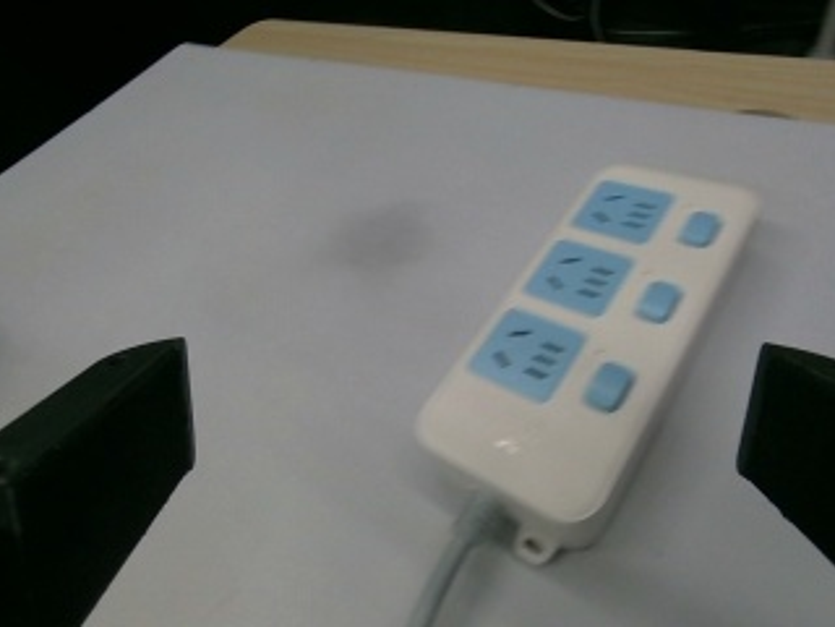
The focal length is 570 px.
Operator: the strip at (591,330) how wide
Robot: 7.1 centimetres.
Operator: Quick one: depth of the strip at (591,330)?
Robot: 21.1 centimetres.
